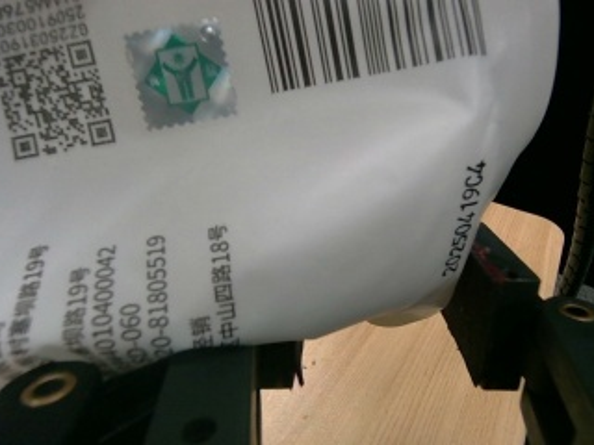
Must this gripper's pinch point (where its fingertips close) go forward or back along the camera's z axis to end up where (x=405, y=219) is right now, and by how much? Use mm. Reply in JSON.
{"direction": "back", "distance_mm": 52}

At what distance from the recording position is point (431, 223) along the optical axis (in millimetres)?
61

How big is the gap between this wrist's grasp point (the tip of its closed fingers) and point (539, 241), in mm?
263

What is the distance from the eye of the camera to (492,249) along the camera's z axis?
79mm

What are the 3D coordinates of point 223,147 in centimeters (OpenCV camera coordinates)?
(-1.1, -1.1, 6.2)

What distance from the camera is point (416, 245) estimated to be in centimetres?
6.2

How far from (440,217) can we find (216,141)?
0.120ft

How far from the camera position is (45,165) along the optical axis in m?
0.064

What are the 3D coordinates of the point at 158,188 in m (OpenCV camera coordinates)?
(-0.021, -0.005, 0.063)

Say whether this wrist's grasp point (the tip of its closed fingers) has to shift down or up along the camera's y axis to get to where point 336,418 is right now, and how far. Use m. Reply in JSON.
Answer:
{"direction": "down", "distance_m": 0.087}

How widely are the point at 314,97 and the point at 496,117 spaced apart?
2.8cm

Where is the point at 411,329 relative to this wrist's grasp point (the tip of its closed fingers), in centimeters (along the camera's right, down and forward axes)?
(4.9, 5.7, 12.6)

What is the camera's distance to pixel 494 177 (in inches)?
2.45

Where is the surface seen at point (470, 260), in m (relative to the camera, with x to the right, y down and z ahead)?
(0.034, 0.008, 0.077)

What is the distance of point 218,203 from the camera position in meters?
0.061

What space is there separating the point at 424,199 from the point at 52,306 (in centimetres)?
5.6

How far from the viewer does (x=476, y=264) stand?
0.074 meters

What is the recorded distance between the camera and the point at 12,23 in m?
0.061

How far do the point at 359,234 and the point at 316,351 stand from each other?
0.183 m

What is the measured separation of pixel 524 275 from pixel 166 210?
61 mm

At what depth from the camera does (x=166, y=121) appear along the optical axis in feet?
0.206
